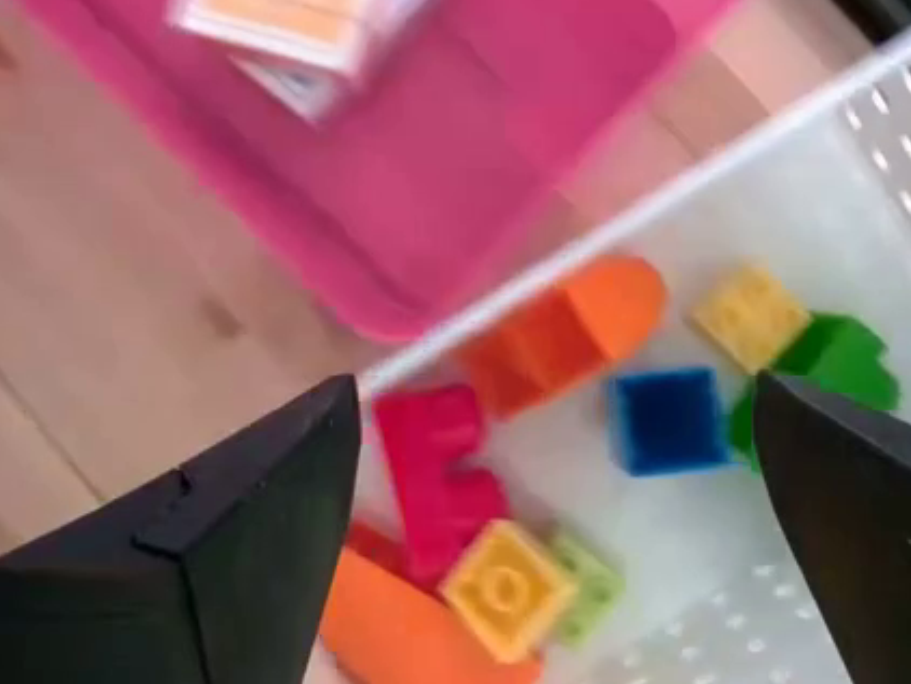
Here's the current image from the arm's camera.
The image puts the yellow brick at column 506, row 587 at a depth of 247 mm.
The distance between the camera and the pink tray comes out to 284 mm.
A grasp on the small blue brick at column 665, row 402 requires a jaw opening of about 40 mm.
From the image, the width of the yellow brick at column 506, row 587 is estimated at 40 mm.
